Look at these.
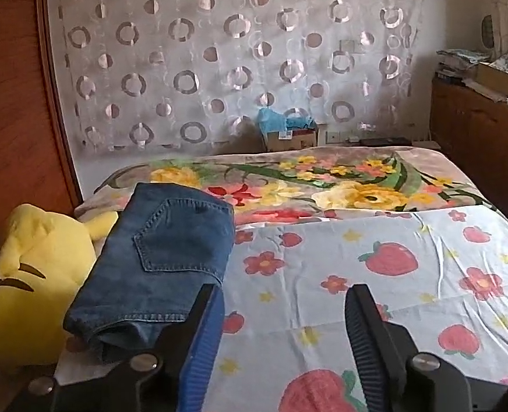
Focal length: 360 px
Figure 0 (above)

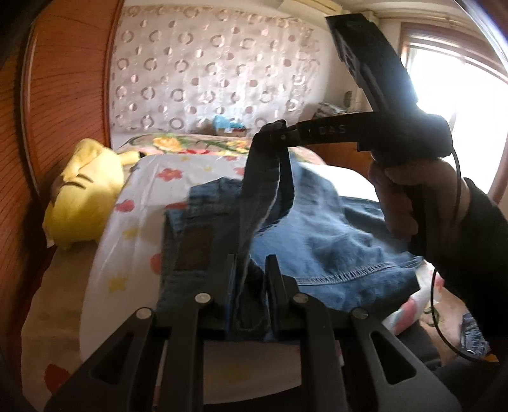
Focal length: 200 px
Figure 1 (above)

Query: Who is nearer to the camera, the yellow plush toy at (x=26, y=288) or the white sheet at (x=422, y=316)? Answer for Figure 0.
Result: Pretty sure it's the white sheet.
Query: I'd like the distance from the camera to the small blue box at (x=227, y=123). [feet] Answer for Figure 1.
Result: 6.2 ft, roughly.
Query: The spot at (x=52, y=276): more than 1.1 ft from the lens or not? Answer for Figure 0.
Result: Yes.
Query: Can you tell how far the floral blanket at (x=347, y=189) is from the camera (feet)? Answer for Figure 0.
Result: Looks like 4.1 ft.
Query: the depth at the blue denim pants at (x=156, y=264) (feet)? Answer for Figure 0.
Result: It's about 1.4 ft away.
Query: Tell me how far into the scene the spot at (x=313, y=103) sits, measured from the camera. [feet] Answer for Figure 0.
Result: It's about 6.9 ft away.
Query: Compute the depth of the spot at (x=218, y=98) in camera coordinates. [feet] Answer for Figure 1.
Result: Roughly 5.8 ft from the viewpoint.
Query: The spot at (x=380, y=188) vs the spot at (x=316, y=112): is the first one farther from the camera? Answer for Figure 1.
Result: No.
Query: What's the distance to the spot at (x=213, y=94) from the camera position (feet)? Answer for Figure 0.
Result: Approximately 6.7 ft.
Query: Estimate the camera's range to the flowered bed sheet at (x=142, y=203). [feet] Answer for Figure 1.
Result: Close to 0.9 ft.
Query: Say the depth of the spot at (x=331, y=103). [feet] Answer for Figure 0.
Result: Around 6.9 ft.
